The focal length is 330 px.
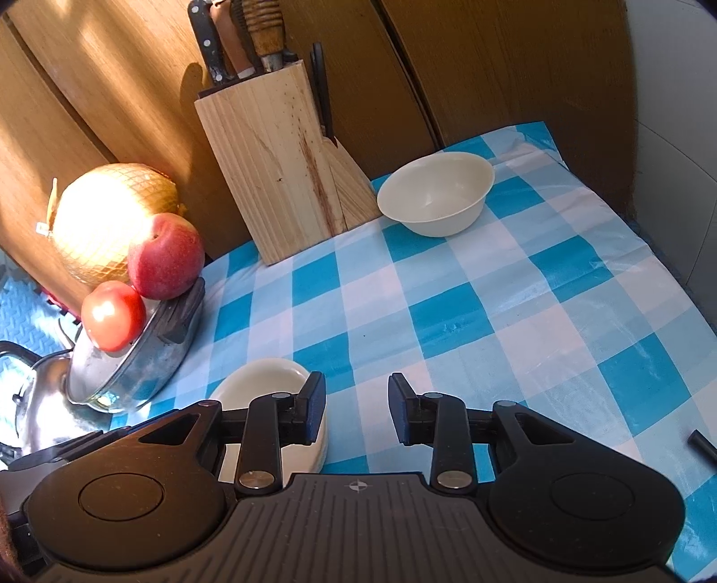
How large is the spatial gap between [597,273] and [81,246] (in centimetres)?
48.4

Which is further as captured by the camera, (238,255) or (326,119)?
(238,255)

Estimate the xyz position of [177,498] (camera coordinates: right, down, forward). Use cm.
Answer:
(-3.2, 3.5, 4.6)

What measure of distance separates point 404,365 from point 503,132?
342 mm

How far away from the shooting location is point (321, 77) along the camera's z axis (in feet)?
0.86

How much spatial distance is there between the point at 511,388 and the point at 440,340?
67mm

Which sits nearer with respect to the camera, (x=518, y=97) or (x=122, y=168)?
(x=122, y=168)

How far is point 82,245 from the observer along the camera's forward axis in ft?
0.85

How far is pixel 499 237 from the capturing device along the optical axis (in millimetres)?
283

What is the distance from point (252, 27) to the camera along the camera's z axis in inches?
8.10

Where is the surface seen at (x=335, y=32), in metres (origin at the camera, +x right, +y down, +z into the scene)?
(-0.025, -0.300, 0.280)

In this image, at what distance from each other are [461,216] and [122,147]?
422 mm

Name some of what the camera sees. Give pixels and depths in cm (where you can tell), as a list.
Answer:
- kettle [31,399]
- plate [264,386]
- bowl [437,193]: 33.2 cm

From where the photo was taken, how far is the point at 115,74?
248mm

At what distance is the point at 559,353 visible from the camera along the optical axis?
0.20m

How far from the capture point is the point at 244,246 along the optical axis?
0.47m

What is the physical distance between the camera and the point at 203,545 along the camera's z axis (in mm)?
38

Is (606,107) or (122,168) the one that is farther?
(606,107)
